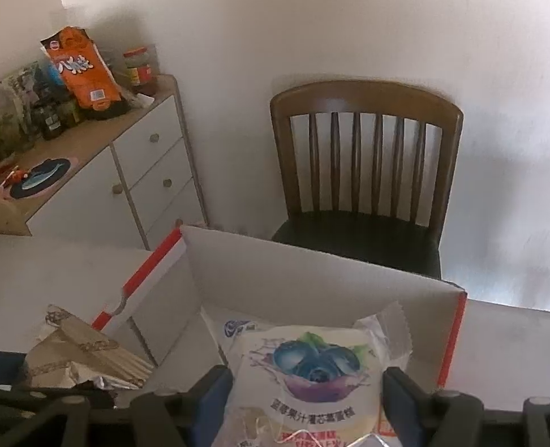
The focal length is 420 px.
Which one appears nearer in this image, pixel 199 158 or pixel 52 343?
pixel 52 343

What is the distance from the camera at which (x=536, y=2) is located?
687mm

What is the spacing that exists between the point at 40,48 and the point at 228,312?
39.97 inches

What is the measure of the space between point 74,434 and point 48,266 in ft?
1.945

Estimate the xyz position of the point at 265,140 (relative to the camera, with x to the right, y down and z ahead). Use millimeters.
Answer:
(-29, -228, 1140)

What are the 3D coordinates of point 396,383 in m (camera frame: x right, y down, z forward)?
(0.035, 0.046, 0.111)

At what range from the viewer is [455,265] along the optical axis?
1182 millimetres

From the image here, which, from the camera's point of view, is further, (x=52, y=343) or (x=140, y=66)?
(x=140, y=66)

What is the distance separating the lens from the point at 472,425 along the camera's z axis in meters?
0.071

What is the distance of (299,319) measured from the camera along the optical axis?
416 millimetres

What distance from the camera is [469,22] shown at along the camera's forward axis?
77.8cm

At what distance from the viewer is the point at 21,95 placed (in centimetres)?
90.3

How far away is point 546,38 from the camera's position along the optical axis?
2.383 ft

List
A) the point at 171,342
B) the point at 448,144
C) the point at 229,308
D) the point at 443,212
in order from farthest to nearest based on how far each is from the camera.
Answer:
the point at 443,212 → the point at 448,144 → the point at 229,308 → the point at 171,342

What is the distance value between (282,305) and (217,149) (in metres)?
0.862

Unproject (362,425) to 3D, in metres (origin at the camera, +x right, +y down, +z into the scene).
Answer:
(0.026, 0.061, 0.116)

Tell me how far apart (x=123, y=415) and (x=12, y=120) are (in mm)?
1006

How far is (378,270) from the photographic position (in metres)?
0.332

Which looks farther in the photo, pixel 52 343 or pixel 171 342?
pixel 171 342

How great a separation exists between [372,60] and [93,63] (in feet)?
2.107

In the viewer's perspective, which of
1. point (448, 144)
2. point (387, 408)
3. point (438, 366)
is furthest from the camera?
point (448, 144)

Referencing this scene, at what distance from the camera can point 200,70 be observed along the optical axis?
1.063 meters

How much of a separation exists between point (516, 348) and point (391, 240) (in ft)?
2.159
